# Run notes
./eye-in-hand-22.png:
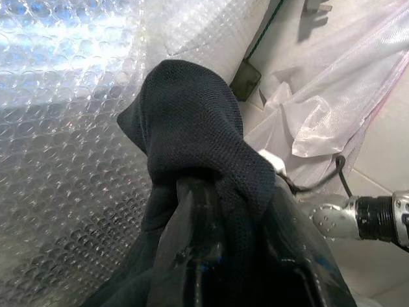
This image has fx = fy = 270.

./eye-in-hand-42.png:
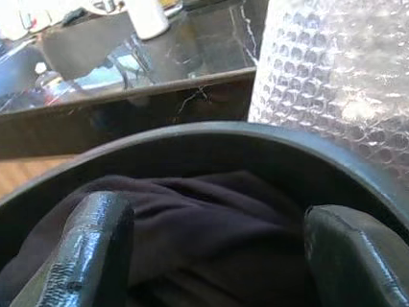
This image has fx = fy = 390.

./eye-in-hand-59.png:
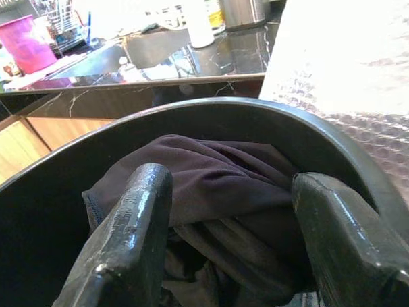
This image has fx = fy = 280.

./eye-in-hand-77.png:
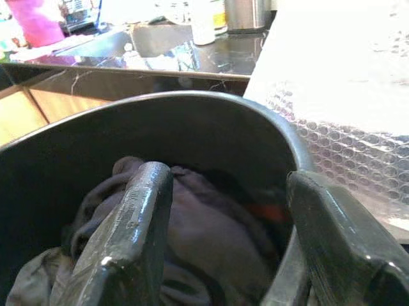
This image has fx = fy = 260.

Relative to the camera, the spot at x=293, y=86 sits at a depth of 22.9 cm.
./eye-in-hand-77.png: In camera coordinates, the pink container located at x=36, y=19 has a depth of 107.7 cm.
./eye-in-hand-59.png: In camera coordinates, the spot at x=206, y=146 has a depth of 20.5 cm.
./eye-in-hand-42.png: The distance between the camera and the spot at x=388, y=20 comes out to 17.4 cm.
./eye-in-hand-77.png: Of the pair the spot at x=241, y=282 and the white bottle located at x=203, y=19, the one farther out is the white bottle located at x=203, y=19.
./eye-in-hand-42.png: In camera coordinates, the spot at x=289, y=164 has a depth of 17.4 cm.
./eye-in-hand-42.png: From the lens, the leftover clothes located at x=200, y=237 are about 14.7 cm away.
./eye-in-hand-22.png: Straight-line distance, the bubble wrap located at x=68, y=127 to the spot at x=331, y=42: 44.3 cm.
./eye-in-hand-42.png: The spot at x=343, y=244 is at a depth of 8.1 cm.
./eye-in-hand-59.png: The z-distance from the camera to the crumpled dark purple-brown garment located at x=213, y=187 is 15.3 cm.
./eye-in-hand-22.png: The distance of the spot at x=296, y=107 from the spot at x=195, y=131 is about 40.7 cm.
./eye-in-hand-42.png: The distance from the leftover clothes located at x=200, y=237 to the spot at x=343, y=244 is 7.4 cm.
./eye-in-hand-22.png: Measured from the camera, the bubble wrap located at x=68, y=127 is 16.0 cm away.
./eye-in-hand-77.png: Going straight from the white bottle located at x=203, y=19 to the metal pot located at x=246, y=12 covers 11.7 cm.
